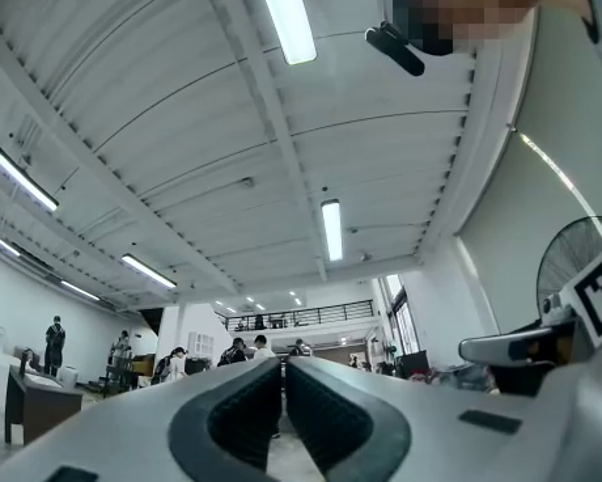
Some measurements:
The surface at (293, 284) lies at roughly 390cm from the camera.
Measured from the camera, the farther of the surface at (393, 231) and the surface at (127, 135) is the surface at (393, 231).
From the viewpoint of this photo, the surface at (432, 350) is 333cm away.
The distance from the camera to the surface at (208, 190) is 207cm.
In camera coordinates, the surface at (310, 189) has a depth of 224cm.
The photo places the surface at (270, 262) at a depth of 347cm.
A straight line from the surface at (127, 135) to the surface at (270, 262) would be 277cm long.
